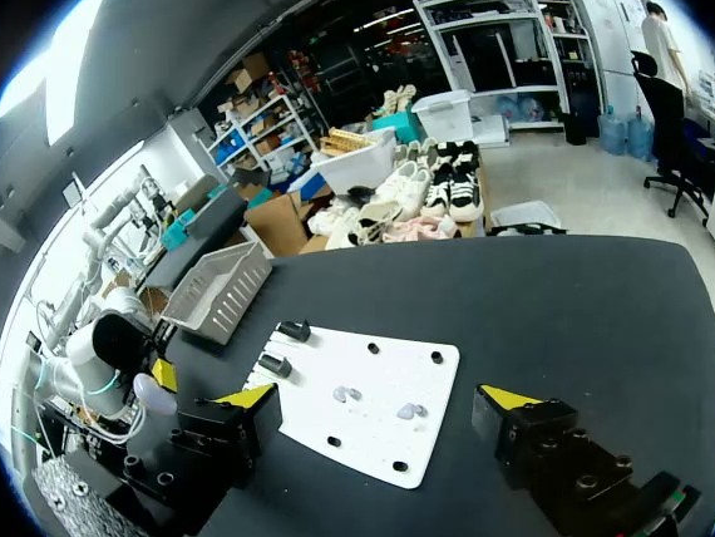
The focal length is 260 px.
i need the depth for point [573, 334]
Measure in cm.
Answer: 20.6 centimetres
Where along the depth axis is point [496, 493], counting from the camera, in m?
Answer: 0.141 metres
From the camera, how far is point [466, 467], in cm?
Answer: 17.3 centimetres
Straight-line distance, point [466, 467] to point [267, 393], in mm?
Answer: 203 millimetres
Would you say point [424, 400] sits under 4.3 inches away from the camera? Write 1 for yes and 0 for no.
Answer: 0
